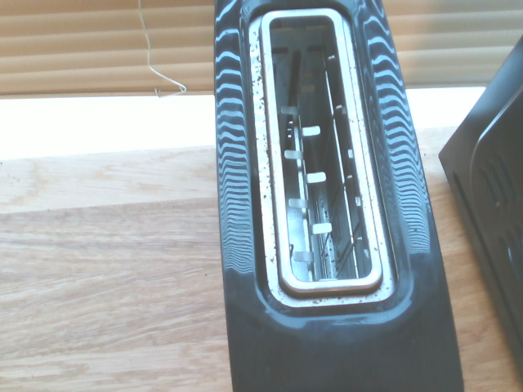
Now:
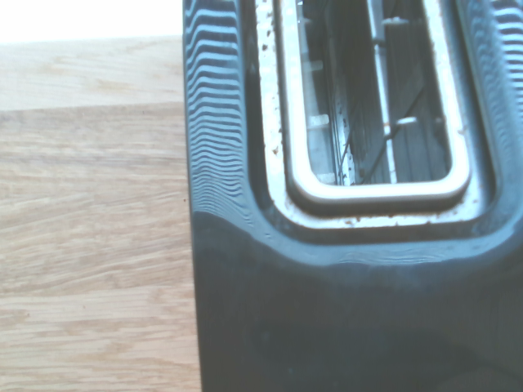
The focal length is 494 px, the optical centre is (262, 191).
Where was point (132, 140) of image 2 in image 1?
[165, 228]
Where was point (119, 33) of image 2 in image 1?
[154, 146]
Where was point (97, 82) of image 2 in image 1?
[138, 184]
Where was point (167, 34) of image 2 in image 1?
[191, 146]
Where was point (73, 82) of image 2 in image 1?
[120, 184]
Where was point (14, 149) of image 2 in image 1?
[75, 237]
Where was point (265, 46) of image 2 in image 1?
[267, 197]
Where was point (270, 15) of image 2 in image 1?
[270, 177]
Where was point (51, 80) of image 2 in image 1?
[103, 184]
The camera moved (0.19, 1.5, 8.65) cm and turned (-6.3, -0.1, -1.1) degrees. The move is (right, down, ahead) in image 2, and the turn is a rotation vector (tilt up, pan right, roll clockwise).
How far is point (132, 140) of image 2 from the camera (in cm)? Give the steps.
Match in image 1: (165, 228)
Lens distortion: small
With the camera's turn undone = (165, 228) rotated by (6.3, 0.1, 1.1) degrees = (166, 172)
Shift in x = 166 - 132 = 34 px
Pixels from centre = 166 - 262 = -96 px
Depth = (focal length · move right - pixels from centre · move ahead) / shift = (494 · 0.19 - (-96) · 8.65) / 34 = (93.86 - (-830.4)) / 34 = 924.26 / 34 = 27.2 cm
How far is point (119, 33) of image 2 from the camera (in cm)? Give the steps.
Match in image 1: (154, 146)
Lens distortion: small
With the camera's turn undone = (154, 146) rotated by (6.3, 0.1, 1.1) degrees = (155, 88)
Shift in y = 88 - 33 = 55 px
Pixels from centre = 88 - 191 = -103 px
Depth = (focal length · move down - pixels from centre · move ahead) / shift = (494 · 1.5 - (-103) · 8.65) / 55 = (741 - (-890.95)) / 55 = 1631.95 / 55 = 29.7 cm
